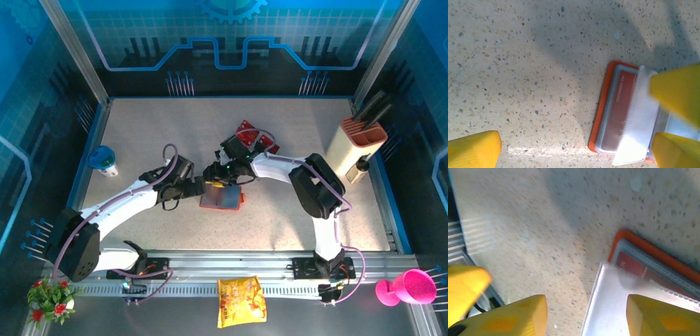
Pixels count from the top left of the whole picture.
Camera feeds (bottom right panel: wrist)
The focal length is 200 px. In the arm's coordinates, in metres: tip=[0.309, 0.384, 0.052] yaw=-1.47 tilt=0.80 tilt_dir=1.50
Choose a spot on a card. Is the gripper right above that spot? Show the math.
Card: pixel (610, 310)
Going straight down, the gripper lands at: (629, 274)
Gap right in the image: about -0.010 m
Gap up in the image: about -0.031 m
Image right, in the arm's axes = (cos(yaw), sin(yaw)) = (cos(-1.47), sin(-1.47)) = (0.101, -0.995)
Image up, in the arm's axes = (-sin(yaw), cos(yaw)) = (0.995, 0.101)
Move = gap right * image right + gap up * image up = -0.010 * (0.101, -0.995) + (-0.031) * (0.995, 0.101) = (-0.032, 0.007) m
Target = tip + move = (0.309, 0.384) + (-0.032, 0.007) = (0.277, 0.391) m
Distance to move = sqrt((-0.032)^2 + 0.007^2) = 0.033 m
Lined up (within 0.02 m)? 0.033 >= 0.02, so no
